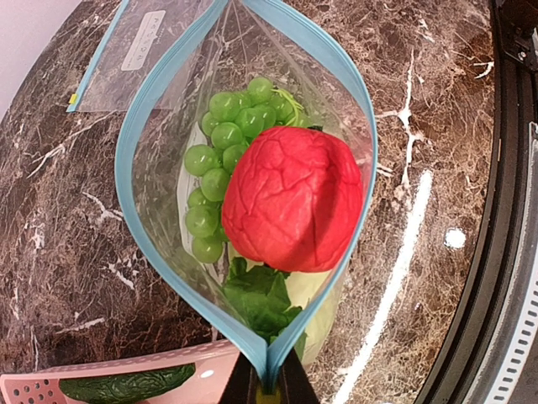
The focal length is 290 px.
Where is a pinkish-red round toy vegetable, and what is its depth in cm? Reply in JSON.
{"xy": [292, 206], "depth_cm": 10.3}
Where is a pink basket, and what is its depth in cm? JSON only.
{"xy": [210, 376], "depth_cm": 23.2}
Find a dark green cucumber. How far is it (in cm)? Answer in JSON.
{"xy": [133, 387], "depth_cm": 20.1}
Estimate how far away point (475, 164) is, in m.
0.243
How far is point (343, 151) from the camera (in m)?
0.112
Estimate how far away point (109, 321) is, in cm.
25.5
